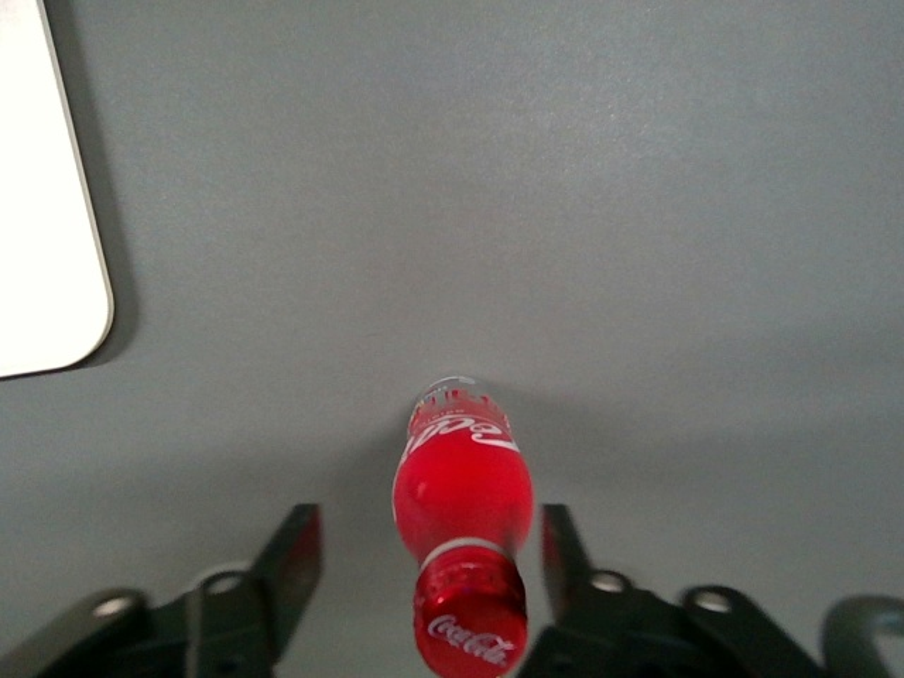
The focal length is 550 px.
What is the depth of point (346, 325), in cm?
29.4
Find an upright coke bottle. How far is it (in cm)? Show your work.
Location: (465, 495)
Edge pixels: (397, 528), (530, 528)
Size in the image = 530 - 397 = 133 px
Actual size ≈ 4.4 cm
Distance from the camera = focal length * actual size / size in the image = 550 * 4.4 / 133 = 18.2 cm
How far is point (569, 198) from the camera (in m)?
0.285
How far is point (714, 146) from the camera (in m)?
0.283
